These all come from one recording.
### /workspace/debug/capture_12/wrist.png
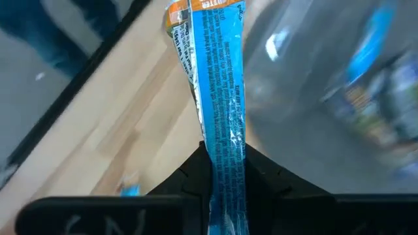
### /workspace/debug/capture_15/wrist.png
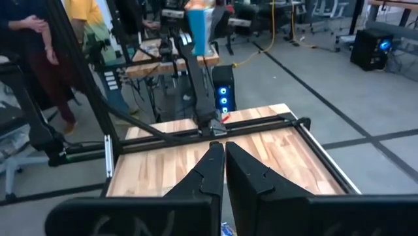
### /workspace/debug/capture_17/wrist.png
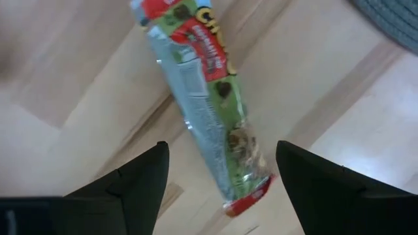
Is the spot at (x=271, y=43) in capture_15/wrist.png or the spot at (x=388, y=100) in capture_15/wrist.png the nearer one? the spot at (x=388, y=100) in capture_15/wrist.png
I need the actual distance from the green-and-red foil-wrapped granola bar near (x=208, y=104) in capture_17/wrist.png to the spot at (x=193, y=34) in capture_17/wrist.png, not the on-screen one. around 33 millimetres
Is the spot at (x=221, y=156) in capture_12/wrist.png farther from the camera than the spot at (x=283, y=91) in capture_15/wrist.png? no
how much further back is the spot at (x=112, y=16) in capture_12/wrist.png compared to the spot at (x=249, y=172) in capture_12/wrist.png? around 249 millimetres
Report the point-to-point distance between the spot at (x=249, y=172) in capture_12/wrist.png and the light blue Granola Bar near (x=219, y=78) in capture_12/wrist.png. around 38 millimetres
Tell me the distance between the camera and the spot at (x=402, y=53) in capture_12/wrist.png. around 288 millimetres
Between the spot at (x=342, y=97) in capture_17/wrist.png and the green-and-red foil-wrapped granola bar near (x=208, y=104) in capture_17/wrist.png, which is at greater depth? the spot at (x=342, y=97) in capture_17/wrist.png
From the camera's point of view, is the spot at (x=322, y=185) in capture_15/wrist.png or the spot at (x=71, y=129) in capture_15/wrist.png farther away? the spot at (x=71, y=129) in capture_15/wrist.png
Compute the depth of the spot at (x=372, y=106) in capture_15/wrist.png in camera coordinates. around 2378 millimetres
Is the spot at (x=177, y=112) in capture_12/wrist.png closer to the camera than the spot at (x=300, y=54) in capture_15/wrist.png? yes
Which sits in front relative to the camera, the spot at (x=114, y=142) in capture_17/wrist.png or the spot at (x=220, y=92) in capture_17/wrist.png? the spot at (x=220, y=92) in capture_17/wrist.png
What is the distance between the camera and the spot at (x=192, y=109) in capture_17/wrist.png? around 107 millimetres
